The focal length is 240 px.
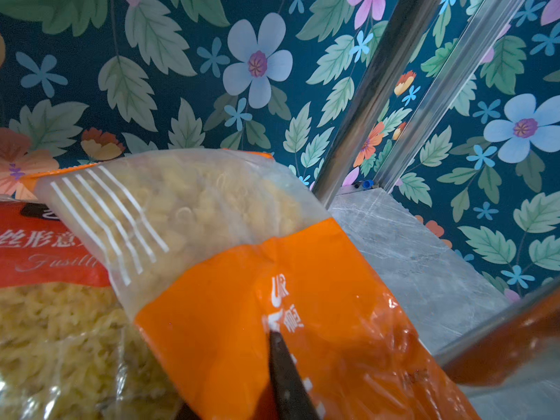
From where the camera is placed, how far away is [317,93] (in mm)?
337

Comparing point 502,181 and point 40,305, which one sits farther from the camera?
point 502,181

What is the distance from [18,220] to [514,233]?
0.590m

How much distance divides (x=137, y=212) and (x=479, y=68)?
537mm

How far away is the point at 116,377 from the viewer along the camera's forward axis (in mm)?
86

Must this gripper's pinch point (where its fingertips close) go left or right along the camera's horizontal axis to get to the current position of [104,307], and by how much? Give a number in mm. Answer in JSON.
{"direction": "left", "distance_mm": 68}

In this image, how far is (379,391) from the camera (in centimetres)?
11.2

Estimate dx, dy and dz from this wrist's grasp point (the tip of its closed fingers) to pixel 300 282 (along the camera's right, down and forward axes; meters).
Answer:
(0.024, -0.016, 0.036)

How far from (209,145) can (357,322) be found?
0.251 m

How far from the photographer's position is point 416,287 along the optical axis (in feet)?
1.121

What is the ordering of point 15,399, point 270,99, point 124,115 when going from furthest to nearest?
point 270,99 → point 124,115 → point 15,399

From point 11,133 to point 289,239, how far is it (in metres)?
0.265

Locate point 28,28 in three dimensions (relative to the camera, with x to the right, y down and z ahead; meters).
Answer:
(-0.192, -0.131, 0.156)

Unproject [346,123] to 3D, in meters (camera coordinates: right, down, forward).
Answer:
(0.054, -0.068, 0.207)

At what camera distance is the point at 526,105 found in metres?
0.387

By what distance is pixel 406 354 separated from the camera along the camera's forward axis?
0.132 meters

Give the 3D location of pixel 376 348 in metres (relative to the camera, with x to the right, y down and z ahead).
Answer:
(0.048, 0.066, 0.126)

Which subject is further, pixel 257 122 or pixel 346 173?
pixel 257 122

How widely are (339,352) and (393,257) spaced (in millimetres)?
291

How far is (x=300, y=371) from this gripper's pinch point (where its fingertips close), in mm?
25

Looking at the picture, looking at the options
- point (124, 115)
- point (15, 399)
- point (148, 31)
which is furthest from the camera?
point (124, 115)

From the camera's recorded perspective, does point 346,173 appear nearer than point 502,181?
Yes

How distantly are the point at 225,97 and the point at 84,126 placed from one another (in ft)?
0.490

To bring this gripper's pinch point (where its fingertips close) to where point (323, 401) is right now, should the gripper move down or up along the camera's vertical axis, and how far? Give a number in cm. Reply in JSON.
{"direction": "down", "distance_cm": 2.1}

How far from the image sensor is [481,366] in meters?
0.151

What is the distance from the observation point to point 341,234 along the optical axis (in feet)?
0.523

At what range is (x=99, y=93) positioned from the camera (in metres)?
0.203
